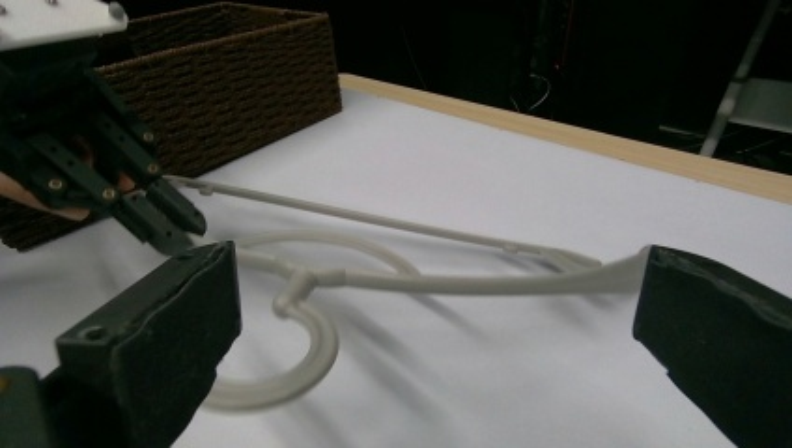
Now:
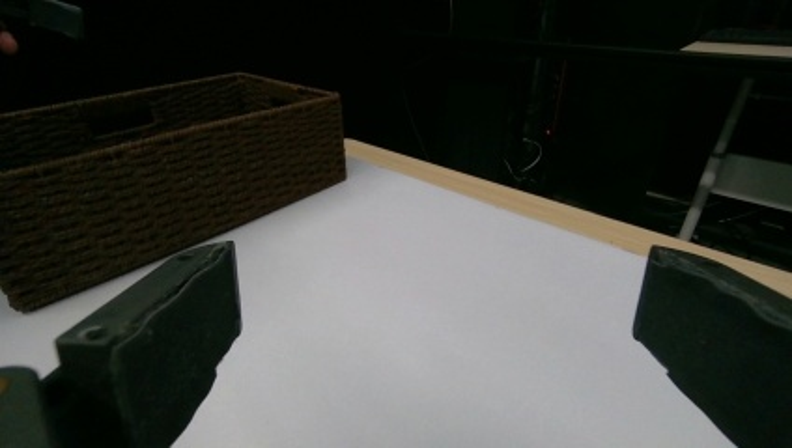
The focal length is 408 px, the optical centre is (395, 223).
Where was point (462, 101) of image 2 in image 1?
[465, 36]
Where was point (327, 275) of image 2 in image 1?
[324, 202]
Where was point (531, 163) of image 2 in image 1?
[539, 100]
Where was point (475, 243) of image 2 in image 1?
[478, 165]
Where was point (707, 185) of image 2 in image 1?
[725, 114]
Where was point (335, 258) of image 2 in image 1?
[331, 186]
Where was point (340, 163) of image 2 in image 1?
[335, 92]
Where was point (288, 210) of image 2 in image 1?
[282, 142]
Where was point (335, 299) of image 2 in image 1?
[332, 224]
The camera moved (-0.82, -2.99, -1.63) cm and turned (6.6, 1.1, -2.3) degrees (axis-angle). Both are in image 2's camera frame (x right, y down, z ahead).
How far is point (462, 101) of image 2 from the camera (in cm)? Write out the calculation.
Same point in image 1: (465, 36)
Lens distortion: small
With the camera's turn undone = (465, 36) rotated by (-6.6, -1.1, 2.3) degrees = (460, 93)
Disparity in y = 93 - 101 = -8 px, too small to triangulate
Estimated depth ≈ 159.3 cm
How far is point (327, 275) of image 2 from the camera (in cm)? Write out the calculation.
Same point in image 1: (324, 202)
Lens distortion: small
With the camera's turn undone = (324, 202) rotated by (-6.6, -1.1, 2.3) degrees = (316, 246)
Disparity in y = 246 - 275 = -29 px
Pixels from centre = 246 - 223 = 23 px
Depth = (focal length × move down - pixels from centre × move ahead) / disparity = (408 × (-2.99) - 23 × (-1.63)) / (-29) = (-1219.92 - (-37.49)) / (-29) = -1182.43 / (-29) = 40.8 cm
